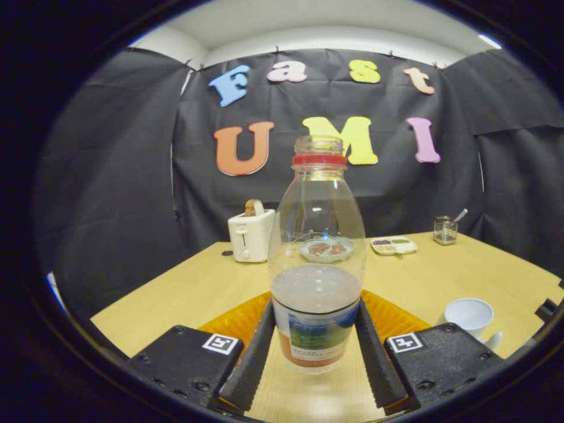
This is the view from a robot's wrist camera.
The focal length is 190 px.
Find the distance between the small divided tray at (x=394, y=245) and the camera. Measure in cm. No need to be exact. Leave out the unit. 58
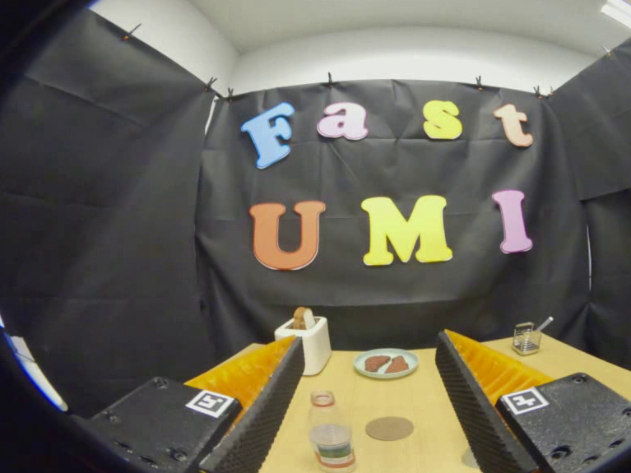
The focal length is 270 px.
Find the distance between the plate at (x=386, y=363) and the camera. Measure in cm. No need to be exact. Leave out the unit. 73
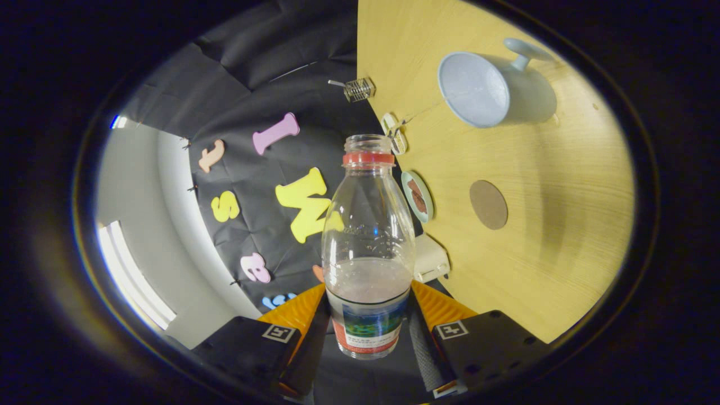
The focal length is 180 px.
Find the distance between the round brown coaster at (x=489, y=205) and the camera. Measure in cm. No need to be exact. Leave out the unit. 29
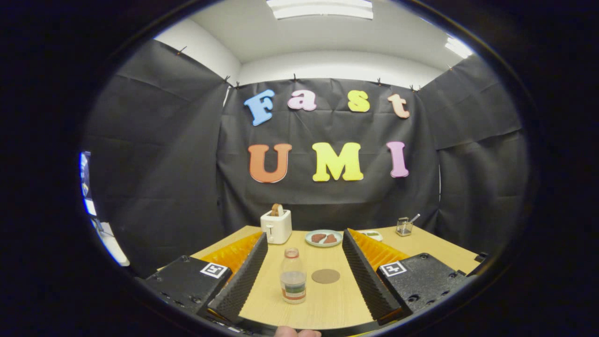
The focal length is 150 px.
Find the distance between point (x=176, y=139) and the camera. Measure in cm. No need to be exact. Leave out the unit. 72
